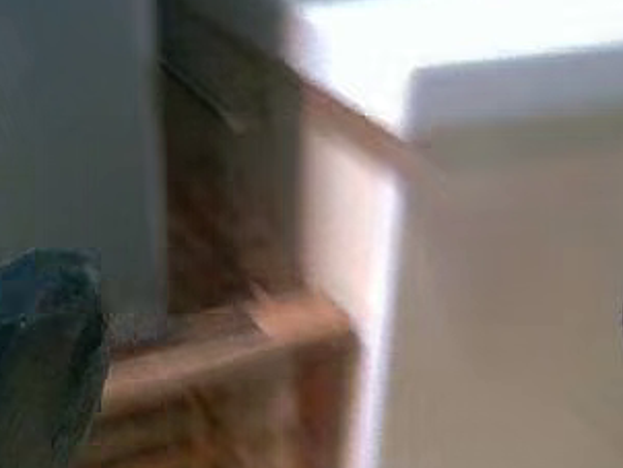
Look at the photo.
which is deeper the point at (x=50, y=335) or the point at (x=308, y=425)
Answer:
My answer is the point at (x=308, y=425).
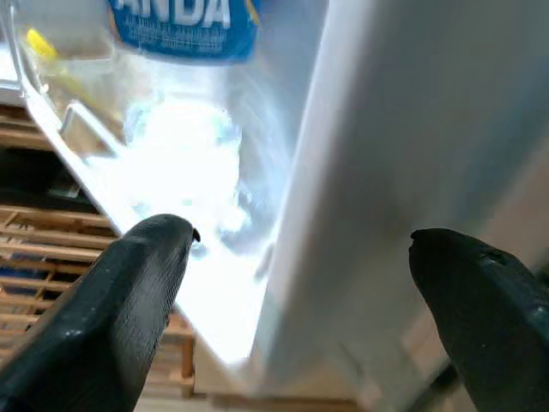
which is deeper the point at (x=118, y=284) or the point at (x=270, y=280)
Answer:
My answer is the point at (x=270, y=280).
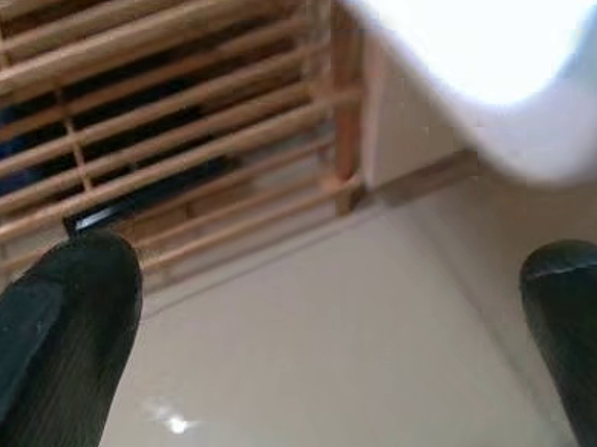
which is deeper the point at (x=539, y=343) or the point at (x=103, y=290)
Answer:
My answer is the point at (x=539, y=343).
